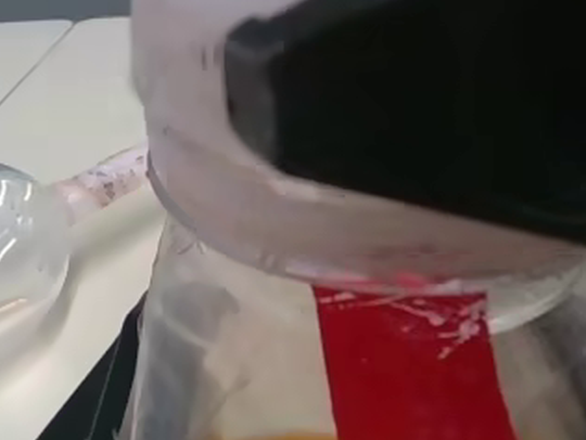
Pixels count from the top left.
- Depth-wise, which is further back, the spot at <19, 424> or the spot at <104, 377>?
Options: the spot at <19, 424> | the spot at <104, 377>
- the spot at <19, 424>
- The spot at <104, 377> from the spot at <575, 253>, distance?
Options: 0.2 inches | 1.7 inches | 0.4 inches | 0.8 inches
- 1.7 inches
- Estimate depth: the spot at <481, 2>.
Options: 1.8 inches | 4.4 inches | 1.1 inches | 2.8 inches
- 1.8 inches
